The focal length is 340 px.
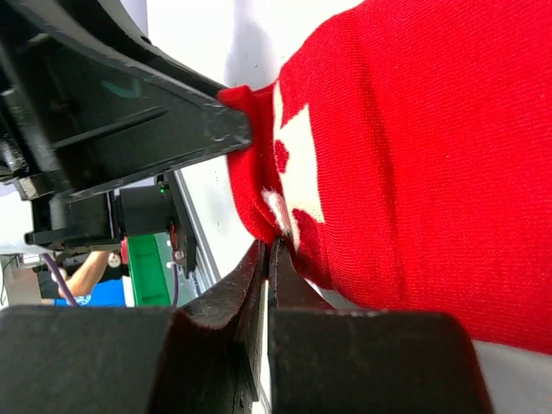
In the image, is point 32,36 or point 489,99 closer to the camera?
point 489,99

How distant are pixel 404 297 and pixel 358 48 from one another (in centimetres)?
6.3

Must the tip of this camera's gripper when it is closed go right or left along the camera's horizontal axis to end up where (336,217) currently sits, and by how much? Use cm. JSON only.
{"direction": "right", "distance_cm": 2.0}

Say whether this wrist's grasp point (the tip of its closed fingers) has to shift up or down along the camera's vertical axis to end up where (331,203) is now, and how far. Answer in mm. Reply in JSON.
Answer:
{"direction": "up", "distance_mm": 19}

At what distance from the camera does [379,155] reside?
0.083 m

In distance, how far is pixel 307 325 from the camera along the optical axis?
33 mm

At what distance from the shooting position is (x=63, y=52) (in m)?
0.132

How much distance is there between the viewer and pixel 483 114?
6.5 centimetres

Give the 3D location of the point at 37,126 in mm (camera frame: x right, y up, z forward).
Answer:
(-96, 31, 131)

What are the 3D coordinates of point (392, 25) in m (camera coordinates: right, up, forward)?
(0.025, 0.041, 0.076)

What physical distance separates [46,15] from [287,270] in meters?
0.129

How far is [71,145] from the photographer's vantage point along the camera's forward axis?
0.138m

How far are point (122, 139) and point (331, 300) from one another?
0.350 feet

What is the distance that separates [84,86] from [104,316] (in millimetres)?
134

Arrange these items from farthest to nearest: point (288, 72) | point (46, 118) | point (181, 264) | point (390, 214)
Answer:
point (181, 264) > point (46, 118) > point (288, 72) > point (390, 214)

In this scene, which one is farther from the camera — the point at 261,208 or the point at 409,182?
the point at 261,208

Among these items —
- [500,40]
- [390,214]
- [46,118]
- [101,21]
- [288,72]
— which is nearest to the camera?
[500,40]

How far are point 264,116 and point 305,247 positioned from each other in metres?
0.056

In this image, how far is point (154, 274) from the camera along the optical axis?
2.348ft

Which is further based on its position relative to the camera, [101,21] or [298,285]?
[101,21]

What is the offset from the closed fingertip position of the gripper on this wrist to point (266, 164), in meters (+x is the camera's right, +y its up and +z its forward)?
(-0.001, 0.035, -0.014)

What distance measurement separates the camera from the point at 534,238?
6.0 cm

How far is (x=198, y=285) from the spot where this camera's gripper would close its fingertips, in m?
0.251

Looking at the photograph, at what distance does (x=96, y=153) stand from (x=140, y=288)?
61.3 cm

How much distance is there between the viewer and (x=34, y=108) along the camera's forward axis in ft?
0.426

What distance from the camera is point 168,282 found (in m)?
0.677

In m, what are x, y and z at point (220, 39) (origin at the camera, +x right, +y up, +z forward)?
(-0.039, 0.103, 0.208)
